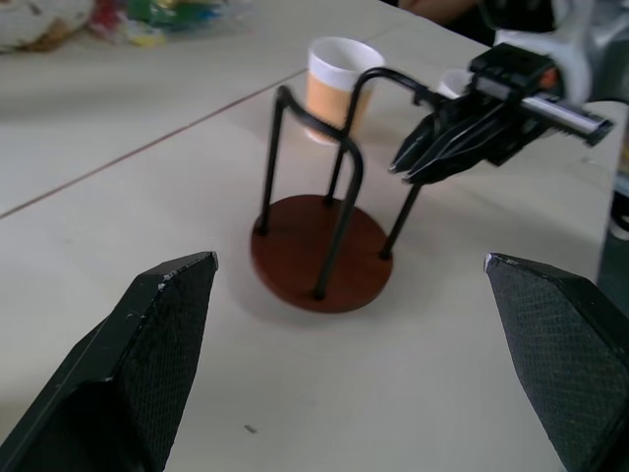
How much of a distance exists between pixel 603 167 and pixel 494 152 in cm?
35.2

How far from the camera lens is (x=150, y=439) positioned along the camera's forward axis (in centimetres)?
6.5

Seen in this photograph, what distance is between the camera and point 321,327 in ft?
0.813

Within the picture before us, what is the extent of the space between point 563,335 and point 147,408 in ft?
0.245

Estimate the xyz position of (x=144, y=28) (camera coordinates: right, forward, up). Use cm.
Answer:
(-19.1, 43.4, 23.8)

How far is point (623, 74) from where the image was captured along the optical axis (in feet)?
0.807

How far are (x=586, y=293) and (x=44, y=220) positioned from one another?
0.306m

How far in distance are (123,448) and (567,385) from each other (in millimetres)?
77

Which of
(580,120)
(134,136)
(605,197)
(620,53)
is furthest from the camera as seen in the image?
(605,197)

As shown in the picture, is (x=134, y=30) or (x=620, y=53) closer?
(x=620, y=53)

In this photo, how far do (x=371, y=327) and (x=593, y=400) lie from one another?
19.4 centimetres

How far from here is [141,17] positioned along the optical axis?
0.431 metres

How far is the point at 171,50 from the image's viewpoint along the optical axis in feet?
1.455

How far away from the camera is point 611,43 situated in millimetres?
241

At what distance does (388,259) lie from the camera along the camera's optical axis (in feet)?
0.928

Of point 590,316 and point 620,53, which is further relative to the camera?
point 620,53

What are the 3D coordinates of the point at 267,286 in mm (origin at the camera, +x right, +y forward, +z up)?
(-30, 256, -32)

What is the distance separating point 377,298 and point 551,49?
0.647 ft

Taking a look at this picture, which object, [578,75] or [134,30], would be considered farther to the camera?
[134,30]

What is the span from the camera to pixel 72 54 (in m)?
0.399

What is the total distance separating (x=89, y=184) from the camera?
0.960 feet

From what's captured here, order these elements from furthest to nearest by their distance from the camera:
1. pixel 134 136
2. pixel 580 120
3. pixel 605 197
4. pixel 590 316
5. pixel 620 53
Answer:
pixel 605 197 > pixel 134 136 > pixel 620 53 > pixel 580 120 > pixel 590 316

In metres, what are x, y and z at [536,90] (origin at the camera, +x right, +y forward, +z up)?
(0.121, 0.209, 0.080)
